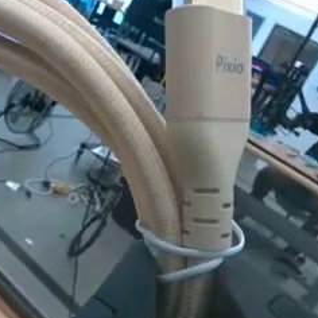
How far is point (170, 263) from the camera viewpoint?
9.2 centimetres

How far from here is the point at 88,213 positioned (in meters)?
2.806

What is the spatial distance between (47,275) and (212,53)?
2185 mm

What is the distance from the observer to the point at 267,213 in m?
2.717

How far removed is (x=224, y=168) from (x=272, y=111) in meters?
3.515

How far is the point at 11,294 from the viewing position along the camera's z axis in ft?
2.057

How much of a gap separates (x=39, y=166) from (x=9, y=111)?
0.519m

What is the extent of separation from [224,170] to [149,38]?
3.156m

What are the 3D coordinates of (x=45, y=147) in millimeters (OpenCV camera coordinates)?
(-937, -92, 3553)

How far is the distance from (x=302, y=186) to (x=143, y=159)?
2.655 meters

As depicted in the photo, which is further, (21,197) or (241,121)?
(21,197)

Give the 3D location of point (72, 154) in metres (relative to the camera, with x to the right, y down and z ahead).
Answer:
(-0.733, -0.037, 3.650)

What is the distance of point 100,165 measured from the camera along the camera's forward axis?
361.2 centimetres

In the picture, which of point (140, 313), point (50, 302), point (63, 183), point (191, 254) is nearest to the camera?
point (140, 313)

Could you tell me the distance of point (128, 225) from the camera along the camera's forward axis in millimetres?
2852

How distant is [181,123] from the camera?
0.313 feet

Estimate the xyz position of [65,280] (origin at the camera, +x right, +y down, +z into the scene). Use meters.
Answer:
(-0.469, 0.609, 2.132)

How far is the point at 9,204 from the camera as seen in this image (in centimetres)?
253.9

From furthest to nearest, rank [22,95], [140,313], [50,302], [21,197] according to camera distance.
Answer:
[22,95] → [21,197] → [50,302] → [140,313]

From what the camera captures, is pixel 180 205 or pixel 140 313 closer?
pixel 140 313

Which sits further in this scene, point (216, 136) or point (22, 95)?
point (22, 95)

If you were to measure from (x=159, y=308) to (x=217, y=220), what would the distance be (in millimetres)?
23

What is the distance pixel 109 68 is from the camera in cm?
9.4
